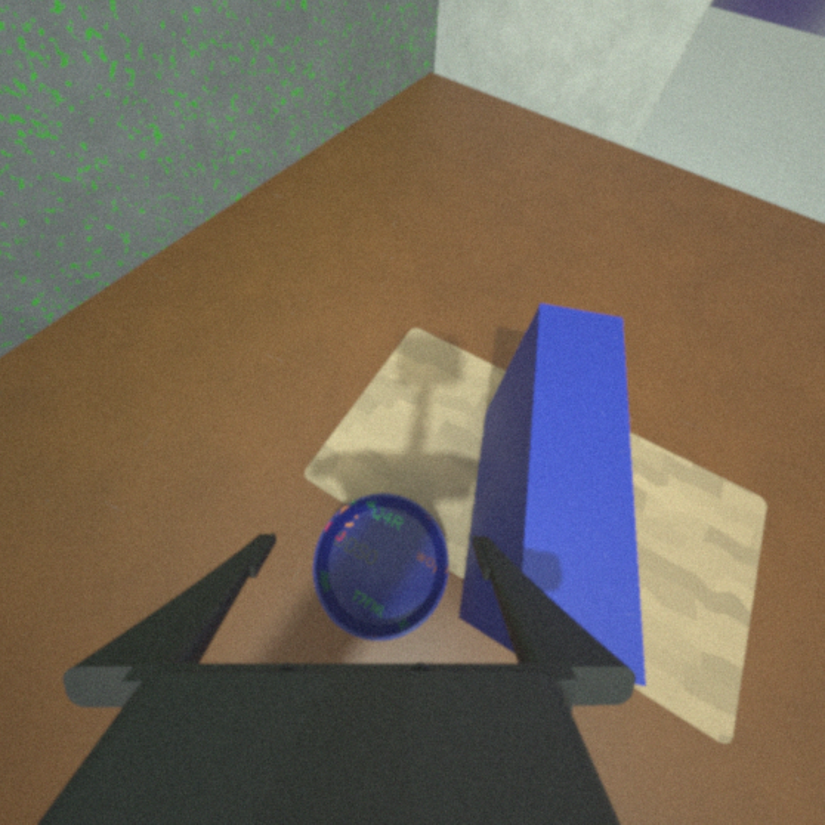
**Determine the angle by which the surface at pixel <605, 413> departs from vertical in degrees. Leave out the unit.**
90

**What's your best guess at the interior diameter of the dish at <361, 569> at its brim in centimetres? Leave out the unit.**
10.7

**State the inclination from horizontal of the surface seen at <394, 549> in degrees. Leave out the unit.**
0

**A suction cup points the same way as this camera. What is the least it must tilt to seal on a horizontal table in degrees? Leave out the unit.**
25

